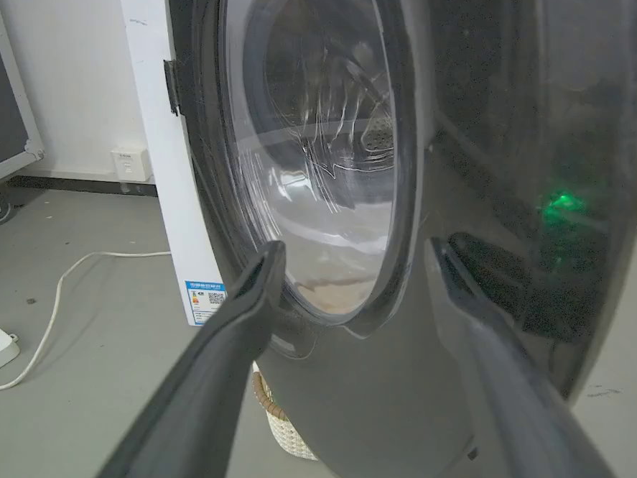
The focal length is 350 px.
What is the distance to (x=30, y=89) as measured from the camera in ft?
3.46

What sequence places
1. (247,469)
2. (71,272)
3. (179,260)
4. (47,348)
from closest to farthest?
(247,469) < (179,260) < (47,348) < (71,272)

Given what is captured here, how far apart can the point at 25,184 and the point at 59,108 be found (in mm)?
341

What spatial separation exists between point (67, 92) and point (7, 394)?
2.706ft

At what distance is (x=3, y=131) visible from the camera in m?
0.98

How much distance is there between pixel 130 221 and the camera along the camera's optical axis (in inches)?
42.82

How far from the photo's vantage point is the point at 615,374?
2.068ft

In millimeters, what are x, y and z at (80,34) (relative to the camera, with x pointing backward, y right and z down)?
(-959, -631, -541)

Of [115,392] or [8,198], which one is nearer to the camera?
[115,392]

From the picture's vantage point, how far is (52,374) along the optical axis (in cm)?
66.3

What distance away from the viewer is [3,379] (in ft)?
2.15

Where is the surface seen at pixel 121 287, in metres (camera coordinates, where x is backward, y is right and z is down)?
(-0.850, -0.446, 0.111)

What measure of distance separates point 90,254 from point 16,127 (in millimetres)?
435

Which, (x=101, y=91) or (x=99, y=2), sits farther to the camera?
(x=101, y=91)

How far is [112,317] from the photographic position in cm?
77.5

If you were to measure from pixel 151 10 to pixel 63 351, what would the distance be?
62.7cm

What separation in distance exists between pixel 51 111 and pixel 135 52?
34.20 inches

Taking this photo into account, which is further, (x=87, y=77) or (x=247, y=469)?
(x=87, y=77)

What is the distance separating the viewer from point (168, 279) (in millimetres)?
871

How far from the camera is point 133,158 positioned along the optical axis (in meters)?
1.12

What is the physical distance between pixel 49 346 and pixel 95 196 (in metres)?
0.65

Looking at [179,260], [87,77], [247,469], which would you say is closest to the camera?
[247,469]

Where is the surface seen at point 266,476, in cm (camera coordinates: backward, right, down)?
(-51.2, -7.5, 34.0)
